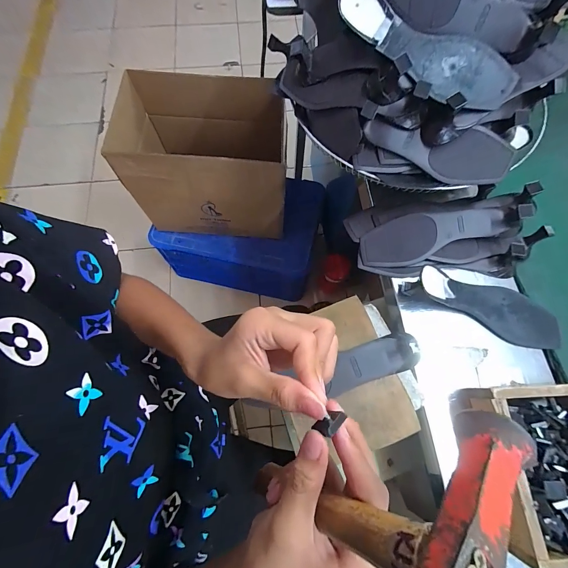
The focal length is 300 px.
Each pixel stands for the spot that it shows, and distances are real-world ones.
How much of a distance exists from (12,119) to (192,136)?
53.65 inches

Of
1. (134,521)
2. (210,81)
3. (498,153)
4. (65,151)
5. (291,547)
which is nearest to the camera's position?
(291,547)

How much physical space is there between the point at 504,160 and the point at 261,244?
0.712 metres

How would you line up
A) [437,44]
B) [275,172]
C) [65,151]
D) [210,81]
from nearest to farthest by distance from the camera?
[437,44]
[275,172]
[210,81]
[65,151]

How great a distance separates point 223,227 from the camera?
0.998m

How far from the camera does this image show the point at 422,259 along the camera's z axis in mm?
469

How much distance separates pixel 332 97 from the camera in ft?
1.432

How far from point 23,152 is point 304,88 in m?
1.799

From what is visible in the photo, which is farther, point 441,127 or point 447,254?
point 447,254

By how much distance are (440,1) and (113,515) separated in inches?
25.74

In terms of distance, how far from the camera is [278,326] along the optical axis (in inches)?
8.47

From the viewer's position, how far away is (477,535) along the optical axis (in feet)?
0.385

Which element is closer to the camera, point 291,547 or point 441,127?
point 291,547

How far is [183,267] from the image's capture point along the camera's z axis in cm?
119.2

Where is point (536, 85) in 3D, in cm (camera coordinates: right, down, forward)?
(33.8, -26.5, 39.4)

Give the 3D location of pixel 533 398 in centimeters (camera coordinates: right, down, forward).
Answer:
(30.4, 14.0, 36.1)

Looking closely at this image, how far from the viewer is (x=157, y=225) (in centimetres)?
103.0

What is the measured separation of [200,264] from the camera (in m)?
1.110

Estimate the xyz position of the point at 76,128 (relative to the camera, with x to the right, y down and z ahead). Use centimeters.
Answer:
(-113.0, -84.5, 159.9)

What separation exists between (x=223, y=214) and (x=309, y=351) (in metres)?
0.786

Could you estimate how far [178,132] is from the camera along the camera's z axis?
99.0 cm

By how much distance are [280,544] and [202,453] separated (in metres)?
0.285

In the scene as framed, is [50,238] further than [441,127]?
No
